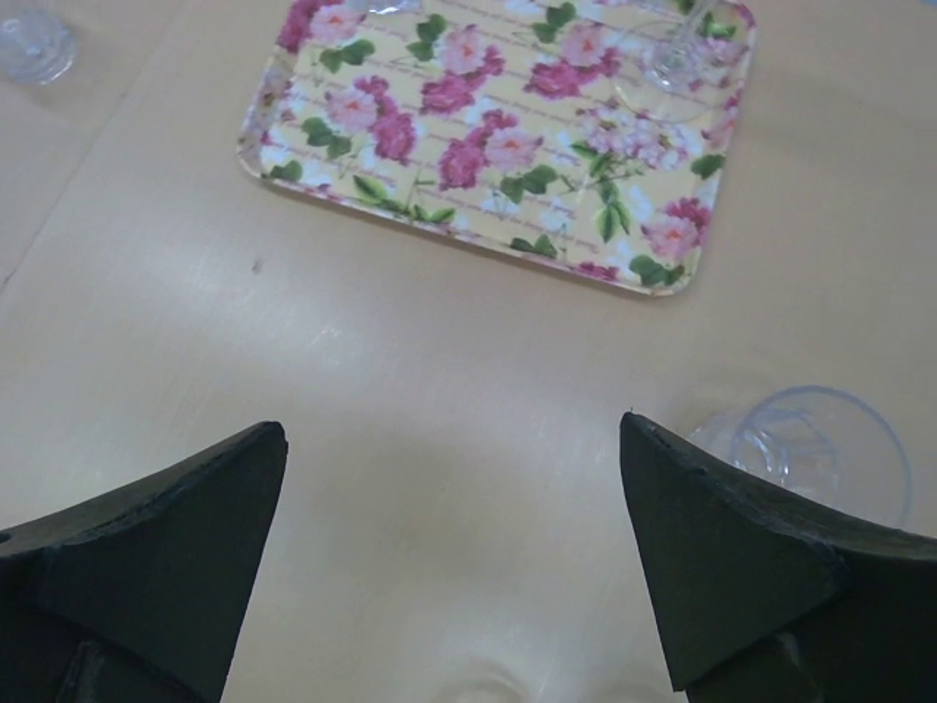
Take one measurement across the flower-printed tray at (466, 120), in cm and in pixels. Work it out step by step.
True size ≈ 29.5 cm
Opposite edges: (275, 47), (723, 156)
Size in the image = √((723 − 275)² + (156 − 47)²) = 461 px
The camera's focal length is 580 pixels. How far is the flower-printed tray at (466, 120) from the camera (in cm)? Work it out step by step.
Depth = focal length × true size ÷ size in the image = 580 × 29.5 ÷ 461 = 37.1 cm
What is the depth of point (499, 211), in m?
0.367
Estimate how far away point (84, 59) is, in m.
0.386
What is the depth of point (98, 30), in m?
0.389
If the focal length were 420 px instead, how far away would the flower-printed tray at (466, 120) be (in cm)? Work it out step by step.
Depth = focal length × true size ÷ size in the image = 420 × 29.5 ÷ 461 = 26.9 cm
